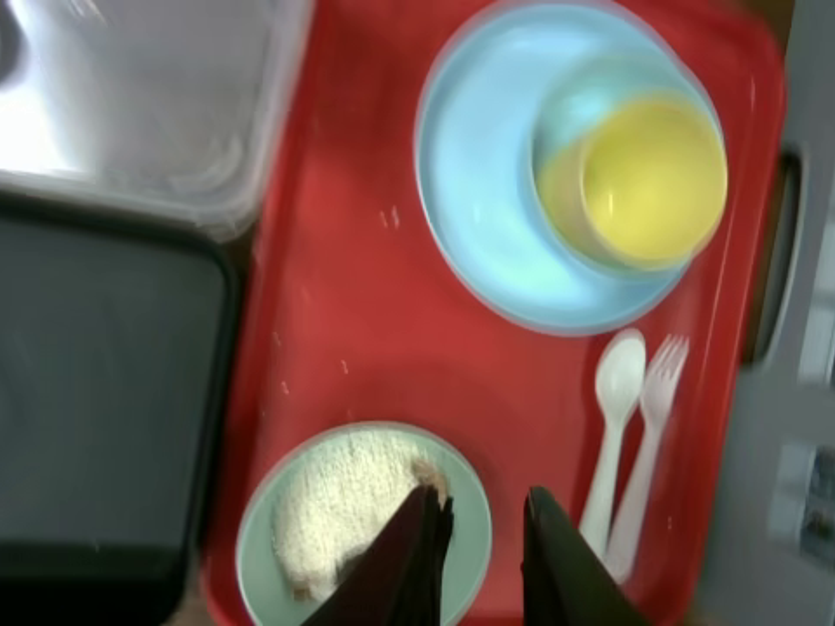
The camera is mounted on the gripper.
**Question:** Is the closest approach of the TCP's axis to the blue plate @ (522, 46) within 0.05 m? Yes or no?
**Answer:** no

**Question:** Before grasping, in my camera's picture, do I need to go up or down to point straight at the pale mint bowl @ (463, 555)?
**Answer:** down

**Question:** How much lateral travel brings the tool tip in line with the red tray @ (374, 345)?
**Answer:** left by 0.061 m

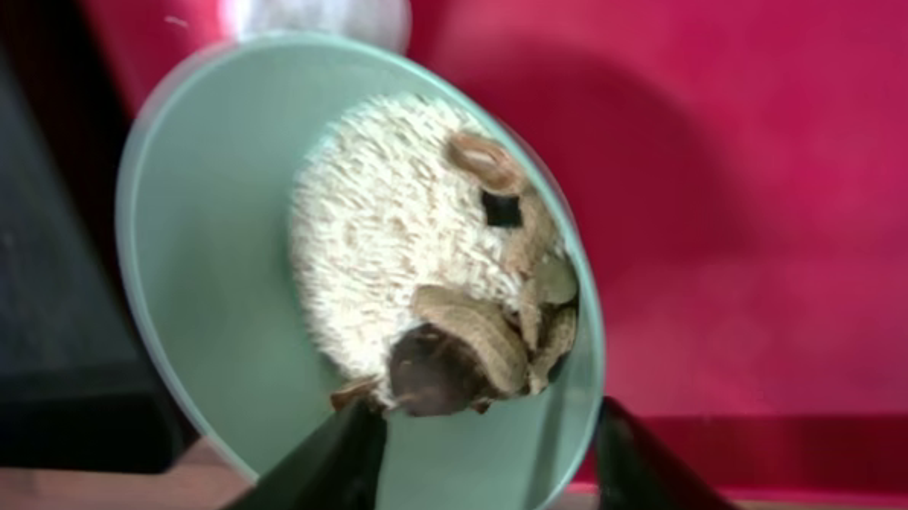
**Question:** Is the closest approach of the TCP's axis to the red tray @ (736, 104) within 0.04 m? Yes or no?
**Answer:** no

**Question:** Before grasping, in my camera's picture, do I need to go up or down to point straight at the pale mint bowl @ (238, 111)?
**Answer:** up

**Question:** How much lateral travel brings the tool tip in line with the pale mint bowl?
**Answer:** left by 0.059 m

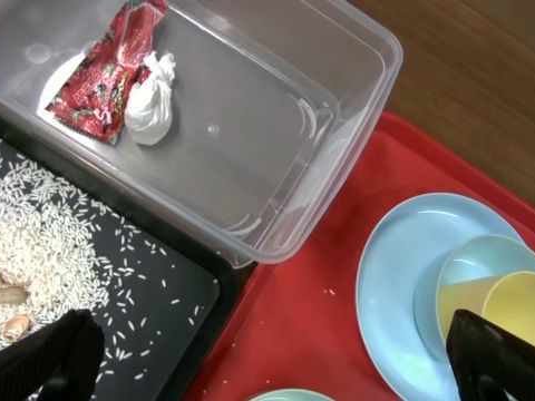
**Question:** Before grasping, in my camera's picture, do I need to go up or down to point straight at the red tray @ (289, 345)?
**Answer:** down

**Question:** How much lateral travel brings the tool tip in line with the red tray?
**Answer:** right by 0.010 m

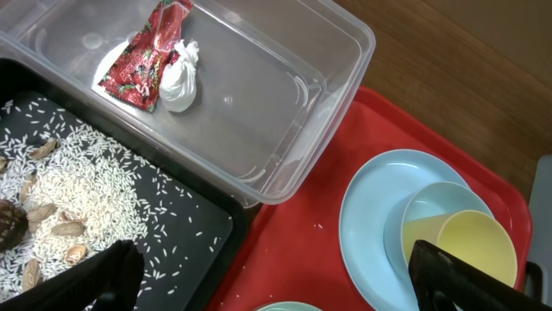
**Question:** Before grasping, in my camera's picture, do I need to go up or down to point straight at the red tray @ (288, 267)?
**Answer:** down

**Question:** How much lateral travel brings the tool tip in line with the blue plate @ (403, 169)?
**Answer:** right by 0.151 m

